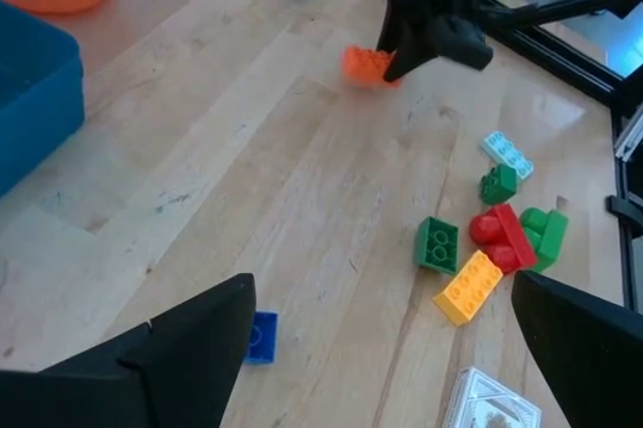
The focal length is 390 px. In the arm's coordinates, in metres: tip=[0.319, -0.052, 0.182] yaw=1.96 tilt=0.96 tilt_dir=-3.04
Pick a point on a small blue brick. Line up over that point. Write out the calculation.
Small blue brick: at (261, 354)
Going straight down, the gripper lands at: (258, 382)
Gap right in the image ~ -0.003 m
Gap up in the image ~ 0.014 m
Image right, in the arm's axes = (cos(yaw), sin(yaw)) = (cos(1.96), sin(1.96)) = (-0.379, 0.925)
Image up, in the arm's axes = (-sin(yaw), cos(yaw)) = (-0.925, -0.379)
Move = gap right * image right + gap up * image up = -0.003 * (-0.379, 0.925) + 0.014 * (-0.925, -0.379) = (-0.012, -0.008) m
New position = tip + move = (0.319, -0.052) + (-0.012, -0.008) = (0.307, -0.060) m
Length of the move = sqrt((-0.012)**2 + (-0.008)**2) = 0.014 m
Lined up before moving (within 0.02 m)? 0.014 < 0.02, so yes
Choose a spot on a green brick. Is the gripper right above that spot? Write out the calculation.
Green brick: at (439, 233)
Going straight down, the gripper lands at: (258, 382)
Gap right in the image ~ 0.139 m
Gap up in the image ~ 0.127 m
Image right, in the arm's axes = (cos(yaw), sin(yaw)) = (cos(1.96), sin(1.96)) = (-0.379, 0.925)
Image up, in the arm's axes = (-sin(yaw), cos(yaw)) = (-0.925, -0.379)
Move = gap right * image right + gap up * image up = 0.139 * (-0.379, 0.925) + 0.127 * (-0.925, -0.379) = (-0.170, 0.080) m
New position = tip + move = (0.319, -0.052) + (-0.170, 0.080) = (0.149, 0.028) m
Length of the move = sqrt((-0.170)**2 + 0.080**2) = 0.188 m
Lined up (within 0.02 m)? 0.188 >= 0.02, so no
